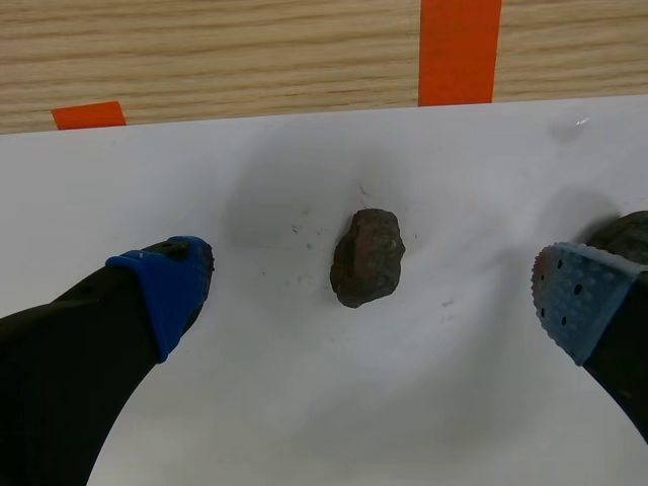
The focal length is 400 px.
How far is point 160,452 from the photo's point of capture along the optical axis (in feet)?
0.549

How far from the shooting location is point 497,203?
0.123 m

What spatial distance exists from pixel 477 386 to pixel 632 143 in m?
0.097

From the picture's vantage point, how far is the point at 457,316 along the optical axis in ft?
0.459

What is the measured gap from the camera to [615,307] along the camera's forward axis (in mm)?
82

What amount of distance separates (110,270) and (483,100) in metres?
0.105

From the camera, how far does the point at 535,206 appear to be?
0.124 metres

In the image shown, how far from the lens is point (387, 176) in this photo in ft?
0.394

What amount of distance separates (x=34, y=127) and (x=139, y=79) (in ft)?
0.115

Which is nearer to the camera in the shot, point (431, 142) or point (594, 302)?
point (594, 302)

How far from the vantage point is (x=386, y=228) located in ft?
0.378

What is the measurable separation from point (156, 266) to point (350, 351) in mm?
80

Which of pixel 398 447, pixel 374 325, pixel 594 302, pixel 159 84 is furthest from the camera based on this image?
pixel 398 447

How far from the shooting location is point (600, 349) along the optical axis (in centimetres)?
8.6

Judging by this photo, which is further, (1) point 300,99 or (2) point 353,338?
(2) point 353,338

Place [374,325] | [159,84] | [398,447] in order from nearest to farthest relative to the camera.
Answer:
[159,84] < [374,325] < [398,447]

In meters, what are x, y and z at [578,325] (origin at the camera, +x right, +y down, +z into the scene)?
(0.059, 0.018, 0.093)

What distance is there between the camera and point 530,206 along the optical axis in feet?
0.405

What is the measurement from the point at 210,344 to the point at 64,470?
0.080 m

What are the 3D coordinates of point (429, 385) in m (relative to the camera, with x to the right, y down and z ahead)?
(0.039, 0.052, 0.152)

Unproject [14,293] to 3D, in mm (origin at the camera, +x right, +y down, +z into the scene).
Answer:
(-108, 15, 136)

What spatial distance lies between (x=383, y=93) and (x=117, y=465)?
7.23 inches

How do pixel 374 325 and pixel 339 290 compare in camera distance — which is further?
pixel 374 325
